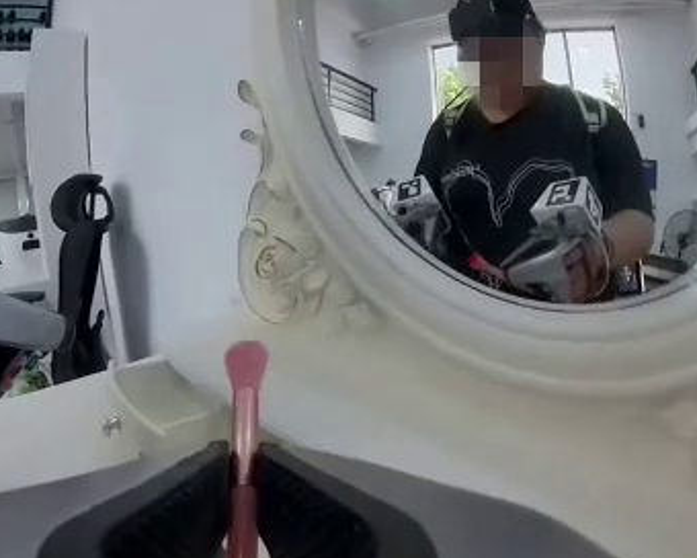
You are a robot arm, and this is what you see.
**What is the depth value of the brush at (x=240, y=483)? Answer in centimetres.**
About 9.5 centimetres.

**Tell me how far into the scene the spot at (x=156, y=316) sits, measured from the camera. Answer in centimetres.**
Estimated at 74.0 centimetres.

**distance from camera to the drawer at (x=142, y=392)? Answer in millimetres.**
Depth: 316 millimetres.

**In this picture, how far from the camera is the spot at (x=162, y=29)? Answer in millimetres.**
The spot at (x=162, y=29) sits about 528 millimetres away.

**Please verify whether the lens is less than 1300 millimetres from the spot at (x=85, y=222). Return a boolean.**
true

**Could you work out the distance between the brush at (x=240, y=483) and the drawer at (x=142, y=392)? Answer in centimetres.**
Around 32.0 centimetres, point to point.

